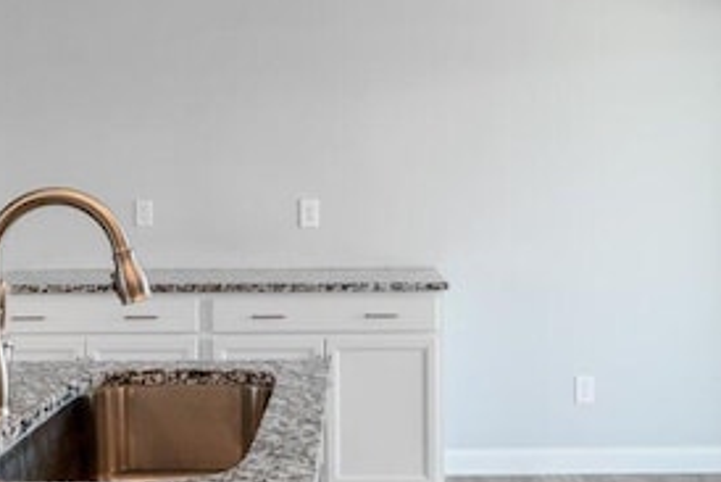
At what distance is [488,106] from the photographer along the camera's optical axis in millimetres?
3795

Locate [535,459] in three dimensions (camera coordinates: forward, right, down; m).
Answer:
(3.89, 0.75, 0.94)

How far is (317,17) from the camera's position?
375 centimetres

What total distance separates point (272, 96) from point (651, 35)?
65.7 inches

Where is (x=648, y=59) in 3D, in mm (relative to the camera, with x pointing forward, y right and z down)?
(3793, 1252, -796)

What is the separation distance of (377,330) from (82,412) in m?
1.82

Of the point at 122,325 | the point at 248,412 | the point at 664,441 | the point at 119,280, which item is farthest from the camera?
the point at 664,441

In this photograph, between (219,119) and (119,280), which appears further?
(219,119)

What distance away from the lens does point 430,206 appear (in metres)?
3.82

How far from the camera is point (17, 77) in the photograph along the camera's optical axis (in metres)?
3.74

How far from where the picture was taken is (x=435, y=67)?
3.78m

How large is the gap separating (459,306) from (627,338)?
2.45 feet

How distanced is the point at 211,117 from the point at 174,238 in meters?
0.55

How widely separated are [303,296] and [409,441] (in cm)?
67

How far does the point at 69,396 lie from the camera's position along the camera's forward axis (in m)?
1.56

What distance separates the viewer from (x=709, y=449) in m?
3.91

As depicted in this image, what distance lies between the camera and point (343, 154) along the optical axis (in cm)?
380

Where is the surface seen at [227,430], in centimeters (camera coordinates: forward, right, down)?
(167, -25, 35)

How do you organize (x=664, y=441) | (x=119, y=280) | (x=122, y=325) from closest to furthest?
(x=119, y=280) < (x=122, y=325) < (x=664, y=441)

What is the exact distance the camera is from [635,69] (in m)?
3.80

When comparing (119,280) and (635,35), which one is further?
(635,35)

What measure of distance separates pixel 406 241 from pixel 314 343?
0.73 metres
